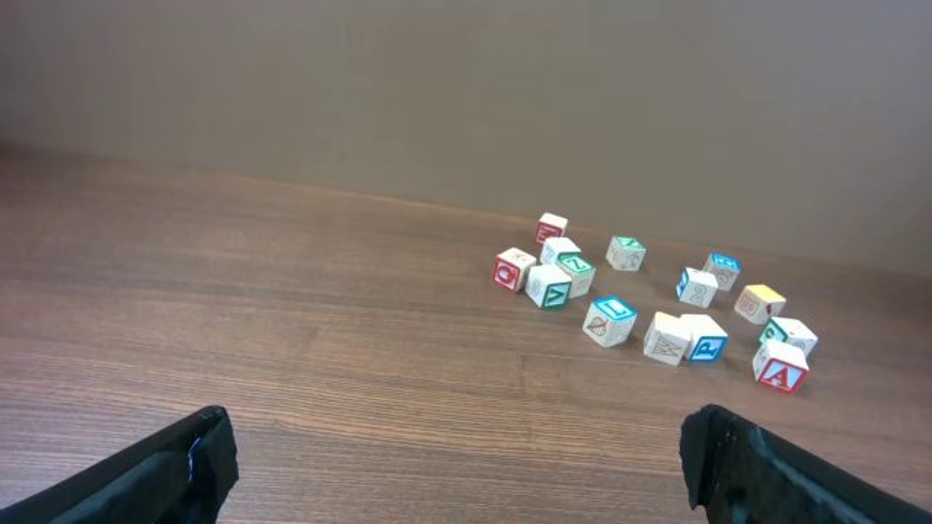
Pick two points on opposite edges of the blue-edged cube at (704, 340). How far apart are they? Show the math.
Physical size ≈ 4.1 cm
Opposite edges: (704, 315), (704, 361)
Size in pixels = 361 - 315 = 46 px
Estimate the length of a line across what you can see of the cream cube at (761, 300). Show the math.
Physical size ≈ 3.9 cm
Opposite edges: (748, 320), (769, 289)
Size in pixels = √((769 - 748)² + (320 - 289)²) = 37 px
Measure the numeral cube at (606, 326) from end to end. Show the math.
Physical size ≈ 4.3 cm
Opposite edges: (598, 342), (620, 299)
Size in pixels = √((620 - 598)² + (342 - 299)²) = 48 px
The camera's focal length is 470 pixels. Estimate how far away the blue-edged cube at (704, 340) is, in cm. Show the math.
Distance from the camera = focal length × physical size / size in pixels = 470 × 4.1 / 46 = 41.9 cm
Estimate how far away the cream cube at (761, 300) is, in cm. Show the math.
Distance from the camera = focal length × physical size / size in pixels = 470 × 3.9 / 37 = 49.5 cm
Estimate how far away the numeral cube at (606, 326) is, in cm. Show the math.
Distance from the camera = focal length × physical size / size in pixels = 470 × 4.3 / 48 = 42.1 cm
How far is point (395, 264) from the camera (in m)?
0.472
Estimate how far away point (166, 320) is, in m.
0.347
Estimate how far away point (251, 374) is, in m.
0.317
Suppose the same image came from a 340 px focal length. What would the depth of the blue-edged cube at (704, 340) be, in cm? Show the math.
Distance from the camera = focal length × physical size / size in pixels = 340 × 4.1 / 46 = 30.3 cm
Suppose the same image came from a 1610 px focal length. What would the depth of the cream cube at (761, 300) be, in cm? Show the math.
Distance from the camera = focal length × physical size / size in pixels = 1610 × 3.9 / 37 = 169.7 cm
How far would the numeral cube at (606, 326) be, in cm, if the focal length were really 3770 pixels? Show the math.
Distance from the camera = focal length × physical size / size in pixels = 3770 × 4.3 / 48 = 337.7 cm
